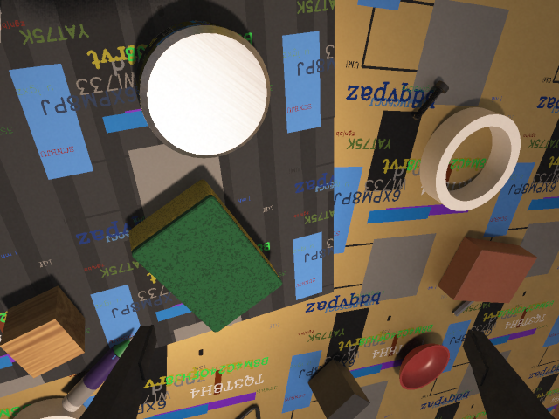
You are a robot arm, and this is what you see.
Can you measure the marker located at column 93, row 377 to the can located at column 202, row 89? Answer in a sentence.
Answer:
The distance from the marker located at column 93, row 377 to the can located at column 202, row 89 is 26.4 centimeters.
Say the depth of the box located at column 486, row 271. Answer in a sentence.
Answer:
Relative to the camera, the box located at column 486, row 271 sits at a depth of 49.0 centimeters.
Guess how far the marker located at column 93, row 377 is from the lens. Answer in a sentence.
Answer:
In this image, the depth of the marker located at column 93, row 377 is roughly 37.3 centimeters.
